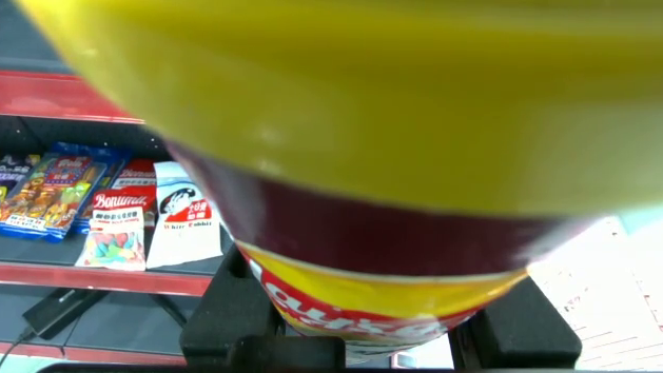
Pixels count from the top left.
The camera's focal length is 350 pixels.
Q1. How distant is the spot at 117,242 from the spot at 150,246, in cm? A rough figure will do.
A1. about 6 centimeters

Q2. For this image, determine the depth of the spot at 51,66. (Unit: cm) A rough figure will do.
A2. about 31 centimeters

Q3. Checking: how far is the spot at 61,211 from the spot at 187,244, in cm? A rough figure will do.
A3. about 27 centimeters

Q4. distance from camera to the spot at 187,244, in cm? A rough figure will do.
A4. about 65 centimeters

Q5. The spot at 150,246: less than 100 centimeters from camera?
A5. yes

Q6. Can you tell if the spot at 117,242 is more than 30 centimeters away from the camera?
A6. yes

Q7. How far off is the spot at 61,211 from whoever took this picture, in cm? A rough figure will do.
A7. about 68 centimeters

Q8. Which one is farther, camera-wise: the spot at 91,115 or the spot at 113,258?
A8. the spot at 113,258

